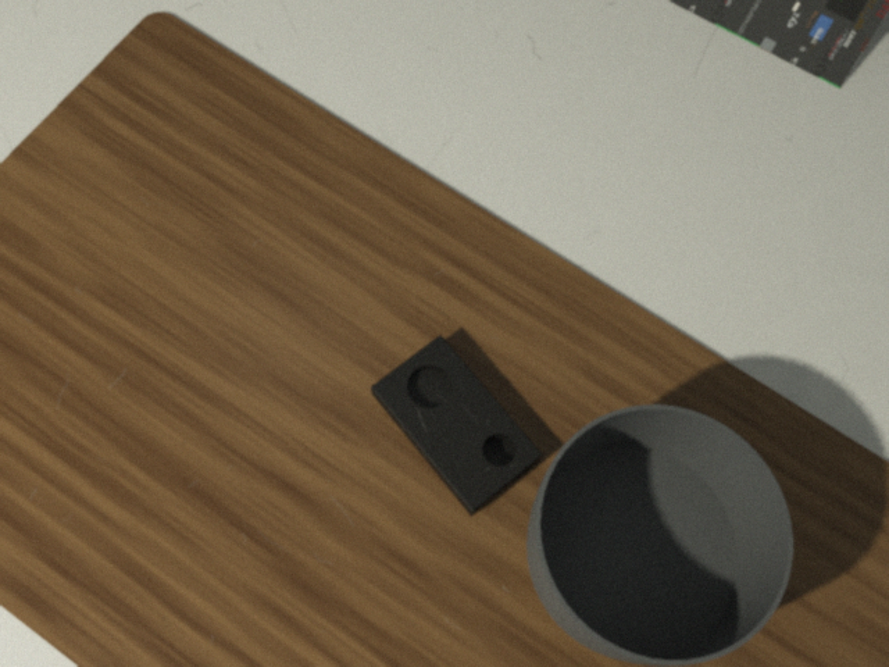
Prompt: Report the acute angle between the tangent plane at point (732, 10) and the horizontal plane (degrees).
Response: 24

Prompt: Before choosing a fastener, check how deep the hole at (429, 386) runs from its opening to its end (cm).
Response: 0.5

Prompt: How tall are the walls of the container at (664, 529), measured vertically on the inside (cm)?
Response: 4.5

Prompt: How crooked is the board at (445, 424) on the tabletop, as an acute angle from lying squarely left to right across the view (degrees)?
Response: 51

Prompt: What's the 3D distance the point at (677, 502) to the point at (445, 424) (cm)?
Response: 9.1

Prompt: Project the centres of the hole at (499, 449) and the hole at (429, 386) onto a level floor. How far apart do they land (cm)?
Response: 3.5

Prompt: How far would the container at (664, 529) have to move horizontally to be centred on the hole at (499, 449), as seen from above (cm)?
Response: 6.0

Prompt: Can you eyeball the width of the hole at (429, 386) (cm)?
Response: 1.7

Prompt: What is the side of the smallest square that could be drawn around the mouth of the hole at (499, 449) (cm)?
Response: 1.2

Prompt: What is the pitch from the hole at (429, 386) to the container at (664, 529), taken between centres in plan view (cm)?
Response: 9.5

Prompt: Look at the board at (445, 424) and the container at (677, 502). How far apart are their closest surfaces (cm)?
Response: 0.7

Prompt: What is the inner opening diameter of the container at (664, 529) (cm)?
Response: 8.0

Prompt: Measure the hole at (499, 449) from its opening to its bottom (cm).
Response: 0.9

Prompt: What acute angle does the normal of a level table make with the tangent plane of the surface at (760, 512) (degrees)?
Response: 2

